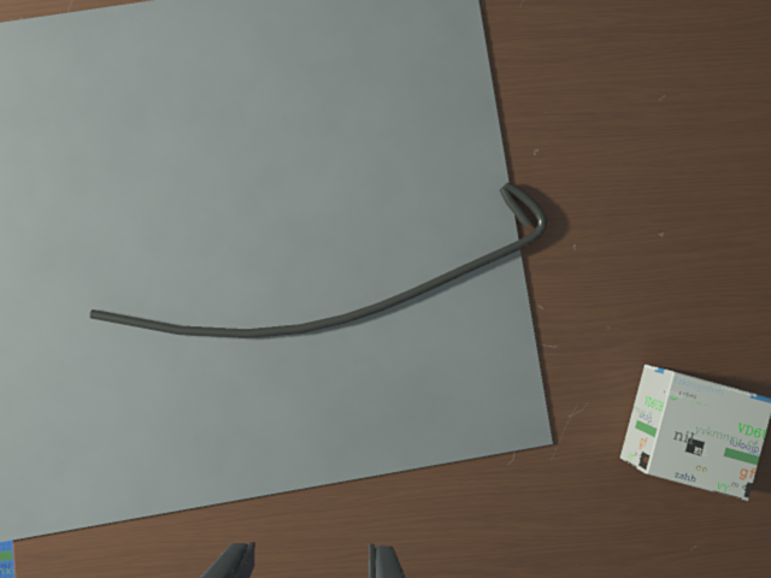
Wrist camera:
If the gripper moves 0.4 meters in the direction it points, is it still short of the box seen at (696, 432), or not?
nope
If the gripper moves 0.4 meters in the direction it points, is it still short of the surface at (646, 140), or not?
nope
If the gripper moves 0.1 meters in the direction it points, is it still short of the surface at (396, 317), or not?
yep
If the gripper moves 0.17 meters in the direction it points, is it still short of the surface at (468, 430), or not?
yep
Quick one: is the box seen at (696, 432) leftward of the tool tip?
nope
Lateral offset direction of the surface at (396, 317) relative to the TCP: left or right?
right
